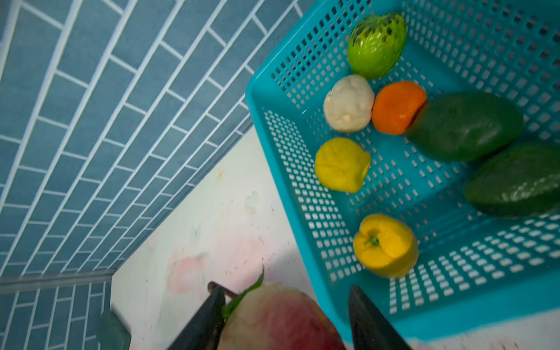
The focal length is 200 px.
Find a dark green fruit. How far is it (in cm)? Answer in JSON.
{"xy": [514, 186], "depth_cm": 16.0}
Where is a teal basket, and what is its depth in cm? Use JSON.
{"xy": [485, 275], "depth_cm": 14.1}
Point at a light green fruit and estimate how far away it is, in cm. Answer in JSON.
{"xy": [378, 35], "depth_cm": 24.4}
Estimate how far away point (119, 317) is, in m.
0.631
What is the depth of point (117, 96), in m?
0.335
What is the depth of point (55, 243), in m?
0.543
